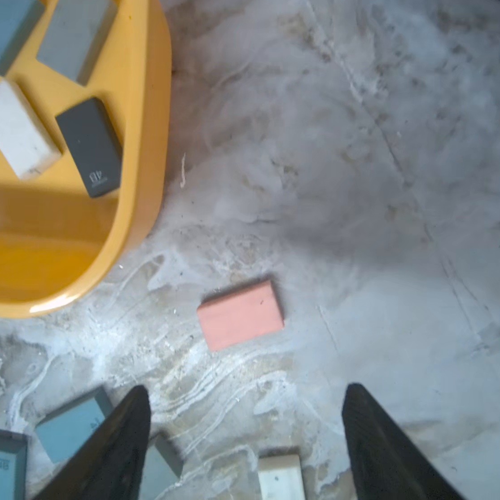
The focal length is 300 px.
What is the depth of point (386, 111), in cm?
16.3
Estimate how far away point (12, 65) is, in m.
0.17
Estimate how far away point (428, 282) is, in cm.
16.9
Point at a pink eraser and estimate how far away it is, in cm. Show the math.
Position in the image: (239, 314)
Edge pixels: (201, 327), (278, 301)
Size in the image = √((278 - 201)² + (327 - 301)²) = 81 px
True size ≈ 4.5 cm
Distance = focal length · true size / size in the image = 300 · 4.5 / 81 = 16.7 cm
